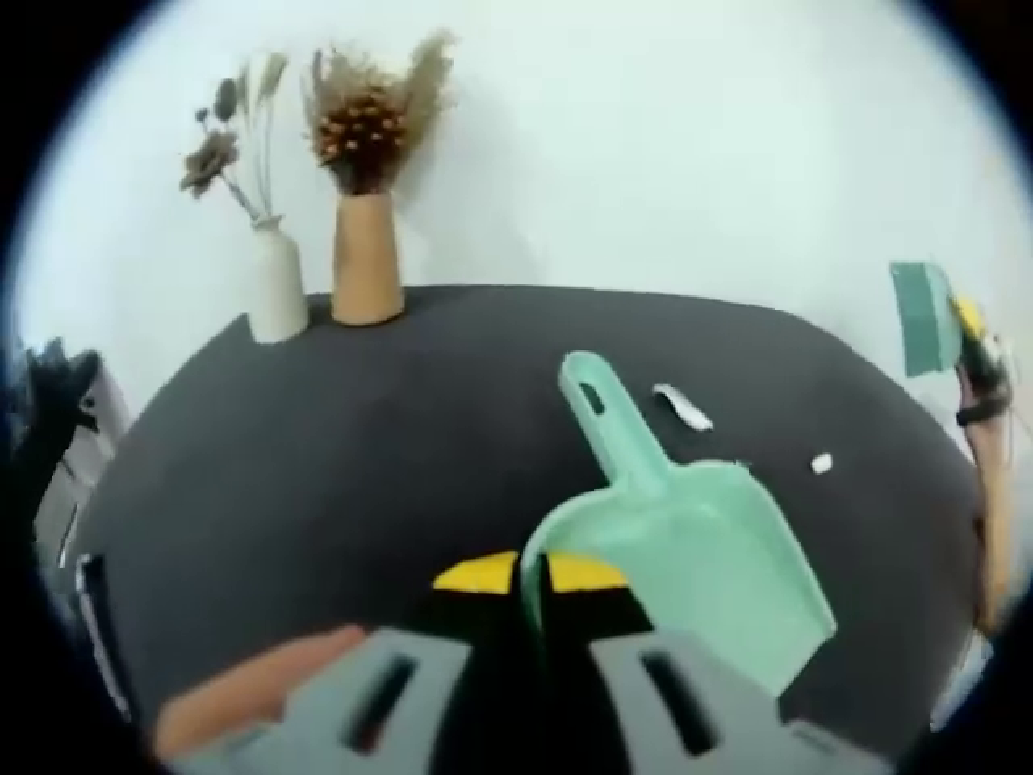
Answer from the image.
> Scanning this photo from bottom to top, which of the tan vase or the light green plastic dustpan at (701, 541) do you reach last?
the tan vase
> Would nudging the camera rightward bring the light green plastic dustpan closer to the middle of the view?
yes
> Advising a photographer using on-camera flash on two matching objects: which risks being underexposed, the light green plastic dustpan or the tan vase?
the tan vase
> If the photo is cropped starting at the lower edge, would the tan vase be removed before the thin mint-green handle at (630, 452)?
no
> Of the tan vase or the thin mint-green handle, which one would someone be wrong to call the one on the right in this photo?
the tan vase
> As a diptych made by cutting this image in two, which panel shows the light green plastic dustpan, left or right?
right
